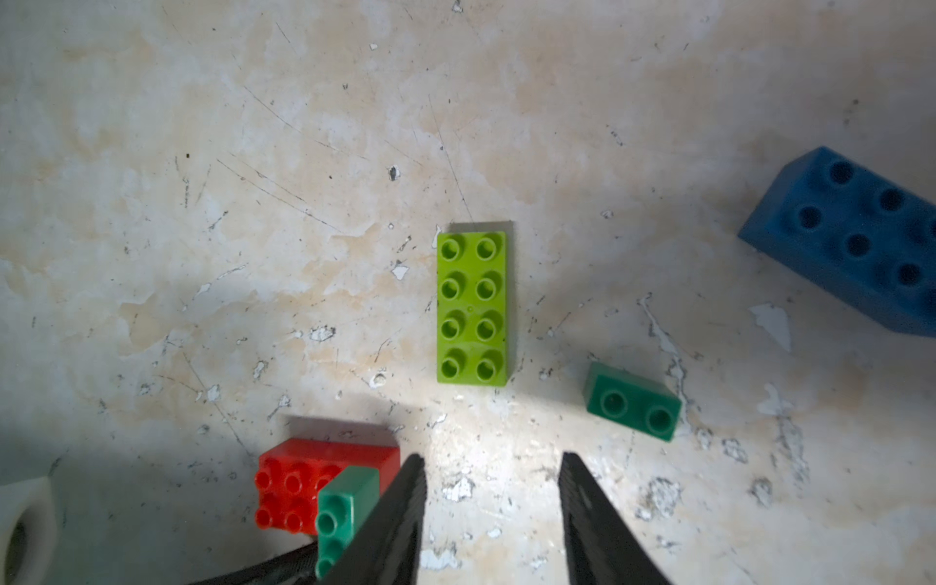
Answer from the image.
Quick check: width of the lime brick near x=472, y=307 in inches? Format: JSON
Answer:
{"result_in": 1.2}
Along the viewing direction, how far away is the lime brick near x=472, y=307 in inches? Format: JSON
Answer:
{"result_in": 5.6}
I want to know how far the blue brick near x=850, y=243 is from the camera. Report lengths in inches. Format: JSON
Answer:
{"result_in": 4.3}
